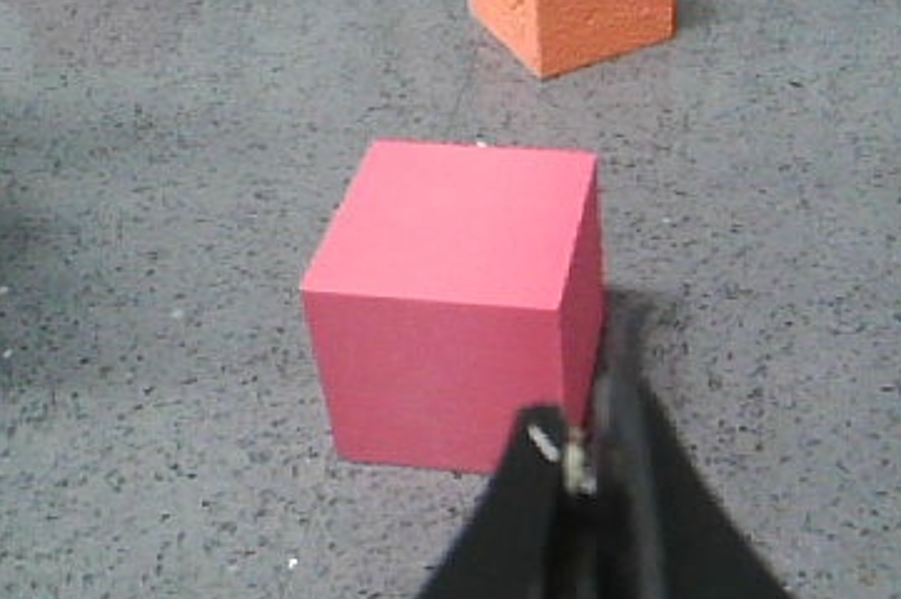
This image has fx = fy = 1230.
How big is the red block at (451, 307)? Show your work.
True size ≈ 8.3 cm
Endpoints: (443, 469), (461, 145)
Size in pixels = √((461 − 443)² + (469 − 145)²) = 324 px
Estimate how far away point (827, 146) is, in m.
0.42
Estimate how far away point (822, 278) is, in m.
0.37
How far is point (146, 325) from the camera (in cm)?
36.4
